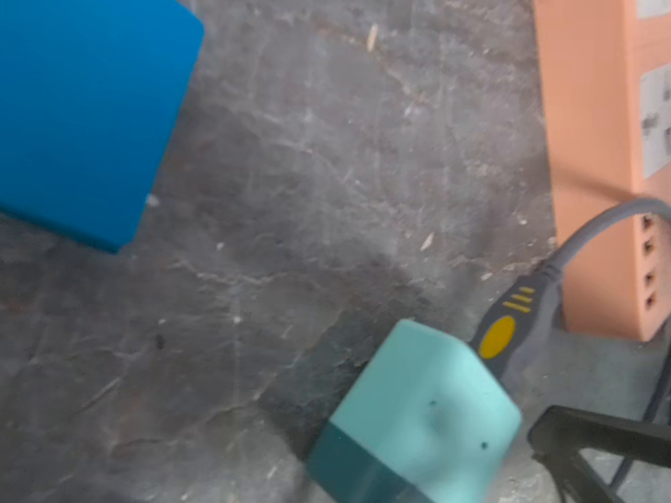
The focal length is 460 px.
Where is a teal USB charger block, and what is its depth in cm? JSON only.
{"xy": [413, 445], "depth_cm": 10.3}
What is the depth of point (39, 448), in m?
0.078
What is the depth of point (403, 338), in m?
0.114
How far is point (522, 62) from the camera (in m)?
0.161
